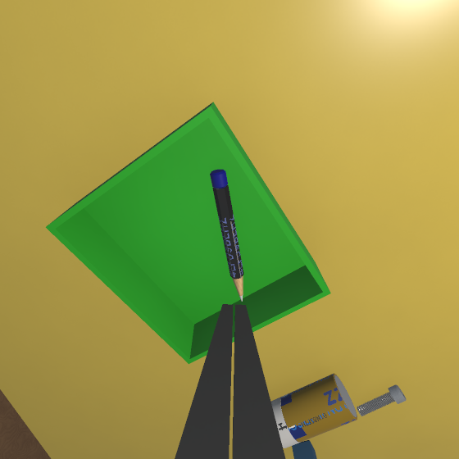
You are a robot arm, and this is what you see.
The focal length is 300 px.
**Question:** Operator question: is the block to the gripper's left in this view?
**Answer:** no

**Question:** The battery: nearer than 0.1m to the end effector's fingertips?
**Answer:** no

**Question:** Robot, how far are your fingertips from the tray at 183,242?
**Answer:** about 0.073m

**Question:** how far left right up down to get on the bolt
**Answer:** 0.122m right / 0.148m down

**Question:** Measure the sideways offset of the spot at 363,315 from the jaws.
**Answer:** 0.092m right

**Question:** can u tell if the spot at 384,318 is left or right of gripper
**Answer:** right

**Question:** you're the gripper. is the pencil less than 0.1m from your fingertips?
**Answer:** yes

